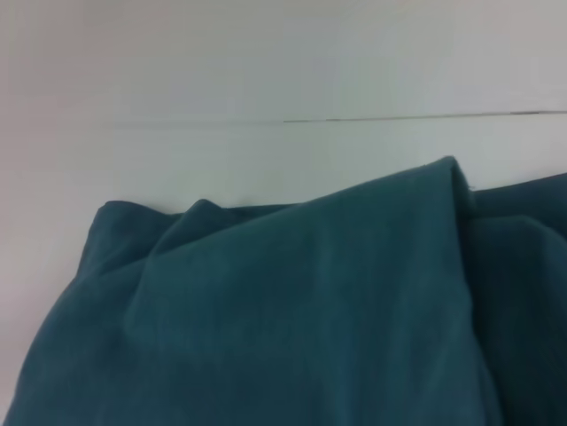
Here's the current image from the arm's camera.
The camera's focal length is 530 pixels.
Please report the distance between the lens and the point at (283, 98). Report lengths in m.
Roughly 0.372 m.

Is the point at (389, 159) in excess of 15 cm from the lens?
Yes.

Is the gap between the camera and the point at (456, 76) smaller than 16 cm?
No.

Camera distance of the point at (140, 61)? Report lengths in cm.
Roughly 47.0 cm.

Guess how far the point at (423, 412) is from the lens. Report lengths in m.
Roughly 0.216 m.

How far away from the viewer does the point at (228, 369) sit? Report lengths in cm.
Roughly 25.8 cm.

